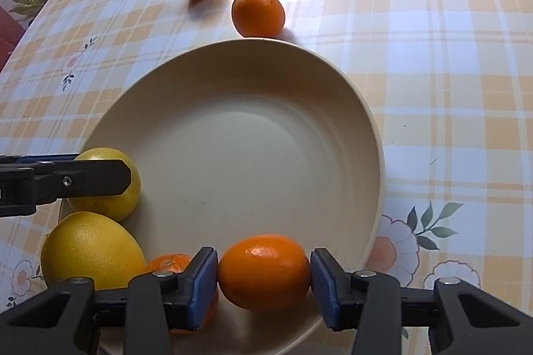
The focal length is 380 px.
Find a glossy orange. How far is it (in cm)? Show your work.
Pixel: (265, 272)
Edge pixels: (263, 234), (263, 314)
Span in the image = 314 - 234 = 80 px
True span ~ 2.8 cm
Depth = focal length * true span / span in the image = 380 * 2.8 / 80 = 13.3 cm
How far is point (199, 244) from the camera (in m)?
0.205
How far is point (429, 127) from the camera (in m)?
0.189
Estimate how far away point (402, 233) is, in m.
0.170
